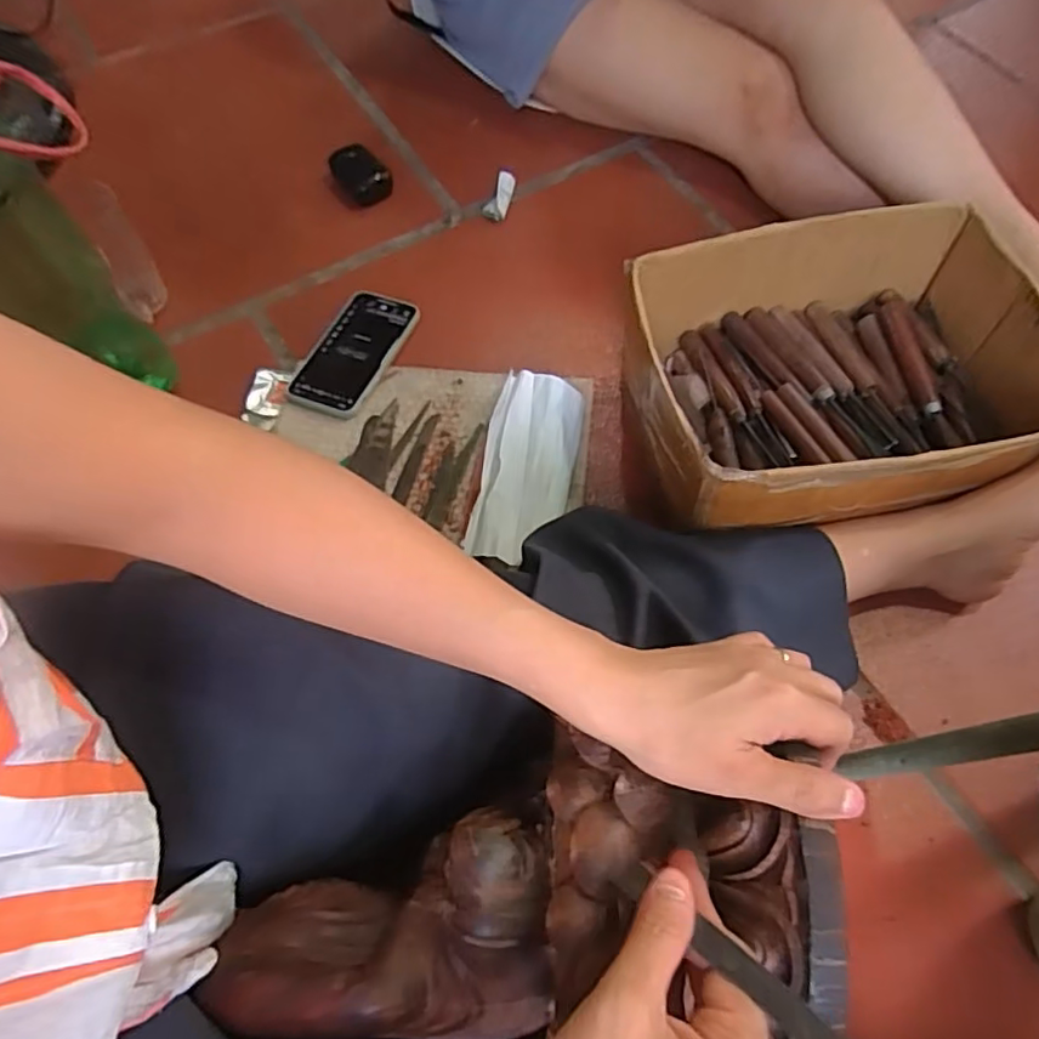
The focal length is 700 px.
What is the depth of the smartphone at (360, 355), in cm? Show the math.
Opposite edges: (395, 300), (312, 410)
Physical span across the view ≈ 14.4 cm
Span in the image = √((395 − 312)² + (410 − 300)²) = 138 px
Depth = focal length × physical span ÷ span in the image = 700 × 14.4 ÷ 138 = 73.0 cm
